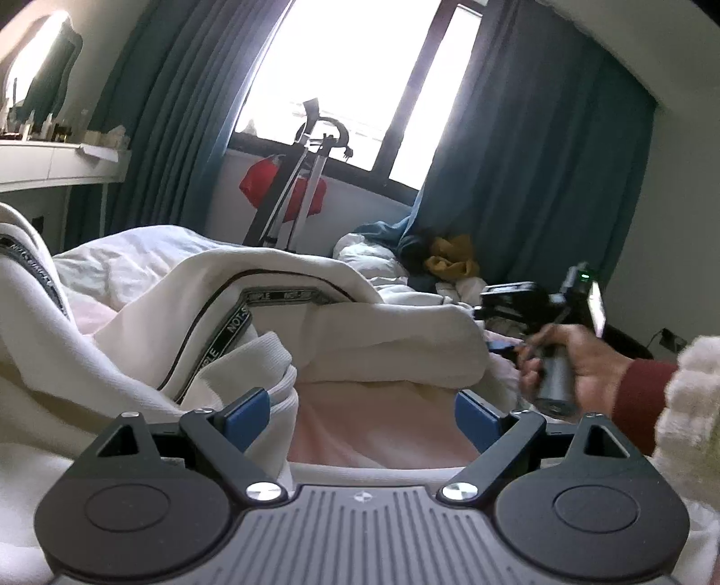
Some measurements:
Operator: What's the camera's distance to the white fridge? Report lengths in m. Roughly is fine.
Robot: I can't find the white fridge in this picture.
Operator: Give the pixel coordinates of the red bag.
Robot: (309, 196)
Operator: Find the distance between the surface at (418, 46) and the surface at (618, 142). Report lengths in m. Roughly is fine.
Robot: The surface at (418, 46) and the surface at (618, 142) are 1.4 m apart.
